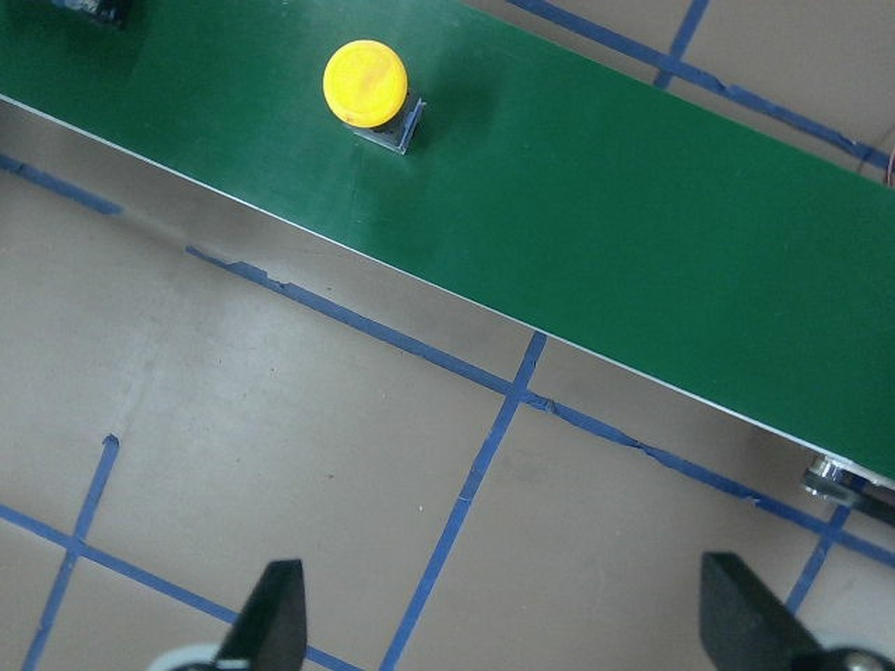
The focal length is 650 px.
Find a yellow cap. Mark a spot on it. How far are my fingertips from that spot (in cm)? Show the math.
Where the fingertips would meet: pixel (498, 569), depth ≈ 16.0 cm
Yellow cap: pixel (365, 76), depth ≈ 31.9 cm
Ahead = object depth - fingertip depth = 31.9 - 16.0 = 15.9 cm
Right of the fingertips ≈ -5.3 cm
Down from the fingertips ≈ -18.5 cm
Total distance = √(ahead² + right² + down²) = √(15.9² + (-5.3)² + (-18.5)²) = 25.0 cm
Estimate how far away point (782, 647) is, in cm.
10.9
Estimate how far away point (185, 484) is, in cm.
47.4
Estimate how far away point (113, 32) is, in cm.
37.3
